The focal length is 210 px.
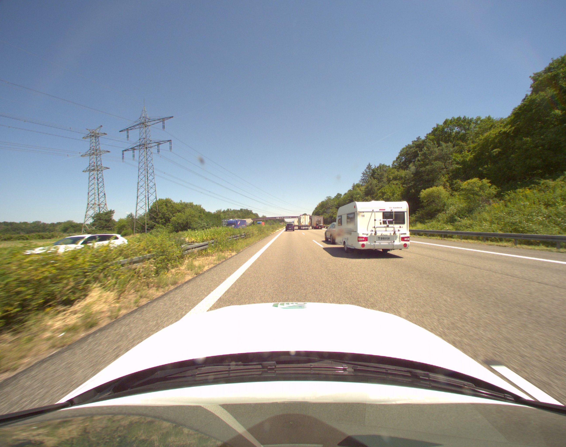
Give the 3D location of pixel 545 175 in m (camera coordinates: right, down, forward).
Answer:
(25.49, -4.56, 20.87)

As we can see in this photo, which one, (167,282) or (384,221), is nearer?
(167,282)

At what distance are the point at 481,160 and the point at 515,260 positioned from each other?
29.2 meters

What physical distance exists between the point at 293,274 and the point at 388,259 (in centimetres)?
458

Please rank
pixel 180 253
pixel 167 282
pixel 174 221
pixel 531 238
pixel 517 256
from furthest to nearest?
pixel 174 221
pixel 531 238
pixel 517 256
pixel 180 253
pixel 167 282

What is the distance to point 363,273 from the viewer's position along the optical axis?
6.43 metres

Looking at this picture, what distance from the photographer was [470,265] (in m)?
7.25

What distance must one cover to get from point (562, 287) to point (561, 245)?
38.0ft

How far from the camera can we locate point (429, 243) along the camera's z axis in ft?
49.9

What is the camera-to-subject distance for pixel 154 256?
6431mm

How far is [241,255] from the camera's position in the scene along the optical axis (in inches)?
421

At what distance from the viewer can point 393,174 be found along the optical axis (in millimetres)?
48832

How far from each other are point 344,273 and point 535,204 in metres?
19.8

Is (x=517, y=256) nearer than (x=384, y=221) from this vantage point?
No

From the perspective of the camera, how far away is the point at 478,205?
69.5 ft

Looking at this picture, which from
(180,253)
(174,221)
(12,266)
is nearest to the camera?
(12,266)

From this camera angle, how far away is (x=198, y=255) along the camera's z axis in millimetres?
9215

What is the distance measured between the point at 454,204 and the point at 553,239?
701 inches

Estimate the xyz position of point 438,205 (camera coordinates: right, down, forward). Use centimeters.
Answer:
(1863, -199, 2605)

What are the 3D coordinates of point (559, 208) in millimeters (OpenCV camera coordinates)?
(18098, -924, 14076)

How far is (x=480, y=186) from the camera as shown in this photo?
20802mm

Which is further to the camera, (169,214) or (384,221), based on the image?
(169,214)

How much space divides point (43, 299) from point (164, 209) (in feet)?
258
